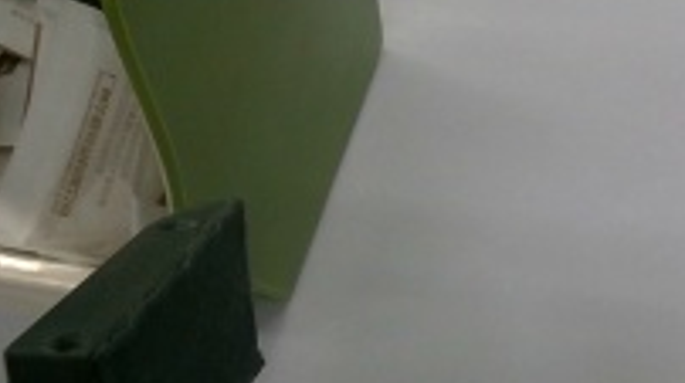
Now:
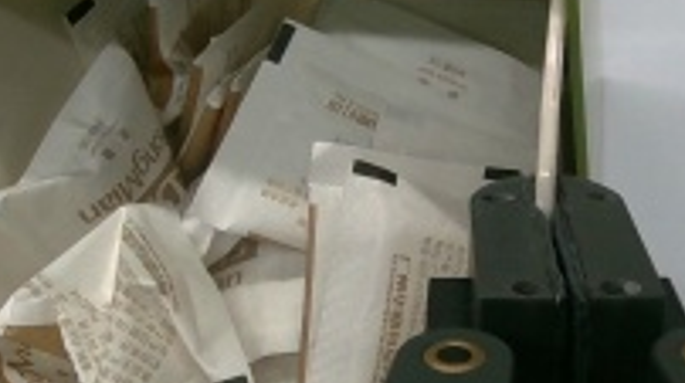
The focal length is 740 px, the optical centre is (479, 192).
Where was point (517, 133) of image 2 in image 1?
hidden
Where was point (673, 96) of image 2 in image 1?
[442, 76]
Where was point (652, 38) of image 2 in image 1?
[445, 14]
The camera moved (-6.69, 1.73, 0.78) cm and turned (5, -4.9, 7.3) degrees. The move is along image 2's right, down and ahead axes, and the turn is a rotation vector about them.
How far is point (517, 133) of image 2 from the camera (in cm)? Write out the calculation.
In image 1: hidden, so can't triangulate
Estimated depth ≈ 18.0 cm
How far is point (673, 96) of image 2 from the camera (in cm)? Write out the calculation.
In image 1: (442, 76)
Lens distortion: small
Without the rotation = (442, 76) rotated by (-5, 4.9, -7.3) degrees = (495, 143)
Shift in x = 495 - 673 = -178 px
Pixels from centre = 495 - 479 = 16 px
Depth = (focal length × move right - pixels from centre × move ahead) / shift = (740 × (-6.69) - 16 × 0.78) / (-178) = (-4950.6 - 12.48) / (-178) = -4963.08 / (-178) = 27.9 cm
